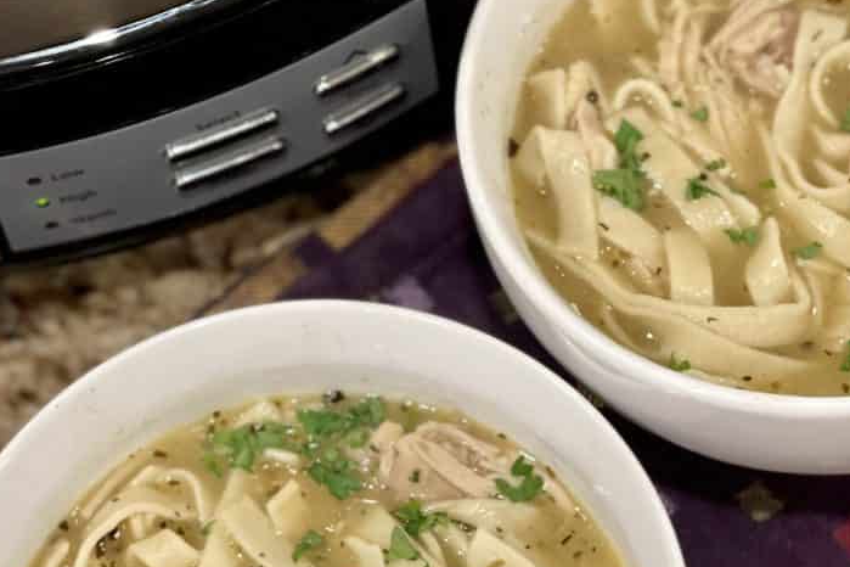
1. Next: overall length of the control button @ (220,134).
roughly 3.0 cm
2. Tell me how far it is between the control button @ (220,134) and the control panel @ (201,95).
roughly 1.7 cm
